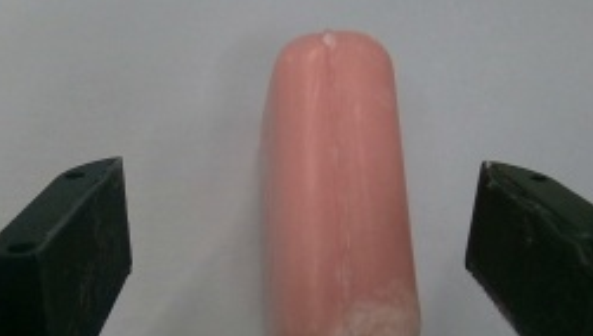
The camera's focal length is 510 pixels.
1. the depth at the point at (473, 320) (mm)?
Maybe 160 millimeters.
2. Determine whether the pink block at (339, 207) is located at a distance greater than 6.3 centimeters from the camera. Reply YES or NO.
YES
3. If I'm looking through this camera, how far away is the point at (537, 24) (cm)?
It's 20.4 centimeters away.
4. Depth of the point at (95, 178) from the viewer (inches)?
3.7 inches or so.
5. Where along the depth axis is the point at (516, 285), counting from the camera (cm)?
9.3 centimeters.
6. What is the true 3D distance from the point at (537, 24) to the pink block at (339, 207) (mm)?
I'd say 139 millimeters.
